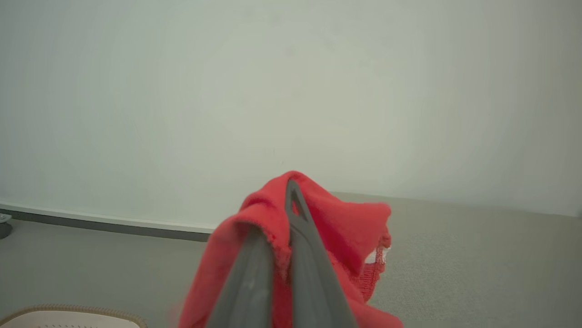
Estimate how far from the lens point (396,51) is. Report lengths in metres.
0.56 metres
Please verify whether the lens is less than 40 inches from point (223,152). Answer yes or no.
yes
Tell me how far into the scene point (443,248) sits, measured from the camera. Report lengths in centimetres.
39 centimetres
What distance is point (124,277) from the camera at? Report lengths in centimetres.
63 centimetres
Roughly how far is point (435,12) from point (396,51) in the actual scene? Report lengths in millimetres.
119 millimetres
